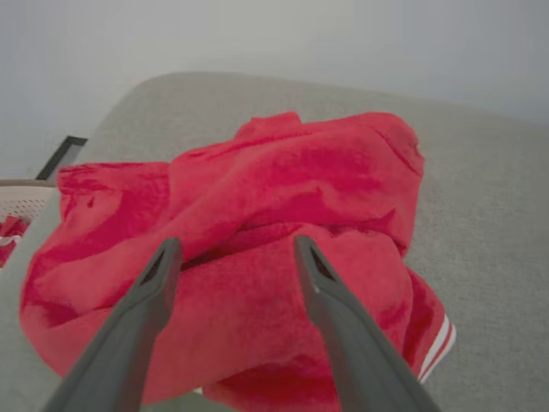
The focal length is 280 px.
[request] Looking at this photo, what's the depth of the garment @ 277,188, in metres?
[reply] 0.157 m
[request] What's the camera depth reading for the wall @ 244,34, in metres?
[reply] 0.421 m
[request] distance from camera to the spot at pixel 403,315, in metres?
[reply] 0.151 m
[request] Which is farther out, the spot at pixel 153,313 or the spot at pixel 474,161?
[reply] the spot at pixel 474,161
